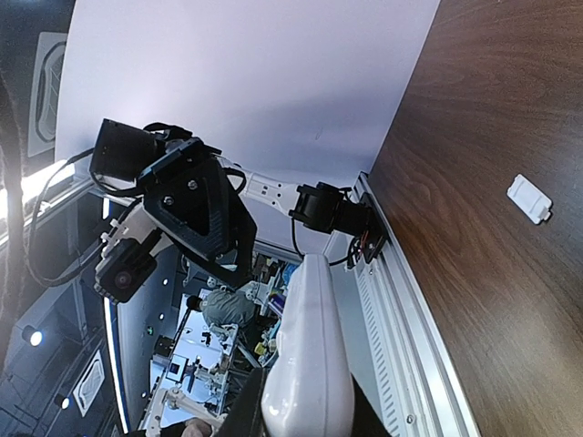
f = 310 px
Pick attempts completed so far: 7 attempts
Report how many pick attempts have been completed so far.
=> 7 pick attempts have been completed so far.
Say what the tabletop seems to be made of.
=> It seems to be made of wood or a wood-look laminate.
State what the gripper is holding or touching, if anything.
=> The gripper doesn't appear to be holding or touching anything.
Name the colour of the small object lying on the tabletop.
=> The small object on the tabletop is white.
What is the distance between the camera and the spot at column 305, row 355?
=> 70 mm
Based on this photo, what's the distance between the surface at column 443, row 22 and the spot at column 305, row 355?
=> 672 mm
